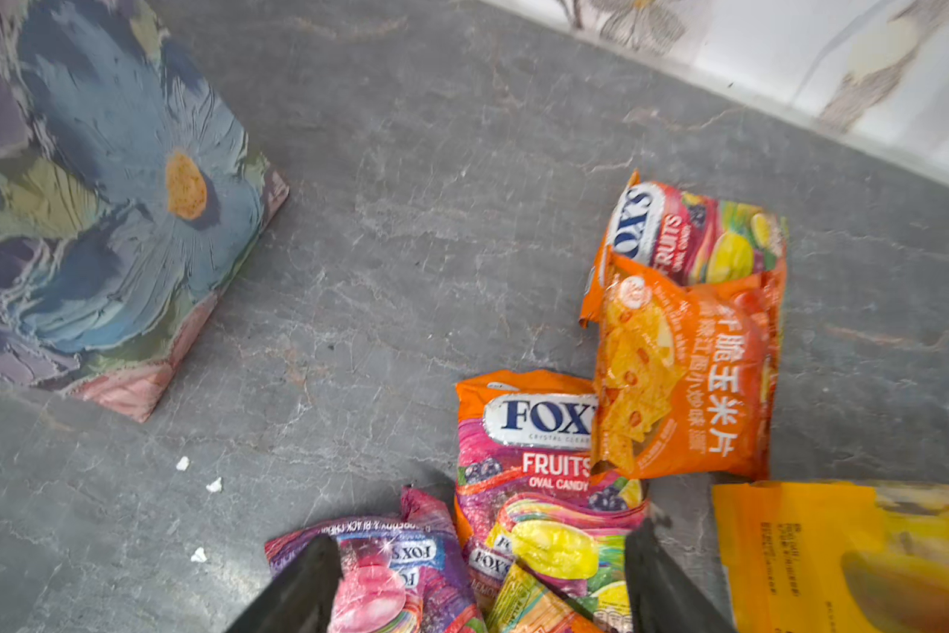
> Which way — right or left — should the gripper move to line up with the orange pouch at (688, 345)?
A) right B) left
A
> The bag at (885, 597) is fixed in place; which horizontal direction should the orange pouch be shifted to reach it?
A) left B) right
B
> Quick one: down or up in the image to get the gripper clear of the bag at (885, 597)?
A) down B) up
B
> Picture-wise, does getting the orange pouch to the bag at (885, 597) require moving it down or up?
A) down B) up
A
